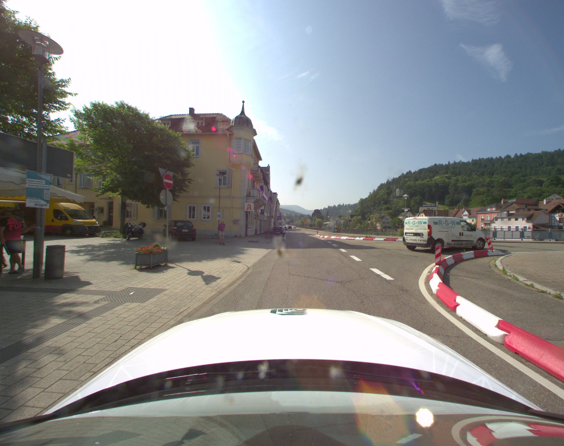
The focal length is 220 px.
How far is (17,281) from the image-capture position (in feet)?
17.2

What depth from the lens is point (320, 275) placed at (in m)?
6.47

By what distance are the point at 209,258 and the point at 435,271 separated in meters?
8.48

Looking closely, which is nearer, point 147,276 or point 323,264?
point 147,276

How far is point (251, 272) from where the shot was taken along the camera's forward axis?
23.5 ft

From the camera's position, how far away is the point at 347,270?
717 centimetres

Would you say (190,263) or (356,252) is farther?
(356,252)

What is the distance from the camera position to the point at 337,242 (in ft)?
56.7

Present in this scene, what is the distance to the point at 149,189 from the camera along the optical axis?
16.7 m

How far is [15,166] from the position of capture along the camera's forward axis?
6.94 meters

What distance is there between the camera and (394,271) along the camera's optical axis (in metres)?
6.99

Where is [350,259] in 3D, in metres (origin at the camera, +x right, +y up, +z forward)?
(2.85, -1.51, 9.22)

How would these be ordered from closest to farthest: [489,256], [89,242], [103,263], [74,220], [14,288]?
[14,288] < [103,263] < [489,256] < [89,242] < [74,220]

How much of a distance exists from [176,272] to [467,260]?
10.7 metres

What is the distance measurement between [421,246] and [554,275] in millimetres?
5428

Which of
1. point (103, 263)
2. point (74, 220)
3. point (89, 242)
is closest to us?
point (103, 263)

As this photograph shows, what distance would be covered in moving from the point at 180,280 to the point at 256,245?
31.9 ft

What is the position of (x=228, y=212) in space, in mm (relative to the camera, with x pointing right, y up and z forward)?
(-5441, 1070, 22652)

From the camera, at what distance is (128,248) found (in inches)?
473

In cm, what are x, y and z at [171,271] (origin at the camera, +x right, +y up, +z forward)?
(-342, -147, 691)

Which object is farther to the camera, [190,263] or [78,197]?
[190,263]

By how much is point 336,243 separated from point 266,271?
416 inches

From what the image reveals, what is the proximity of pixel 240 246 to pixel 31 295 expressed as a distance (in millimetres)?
10715
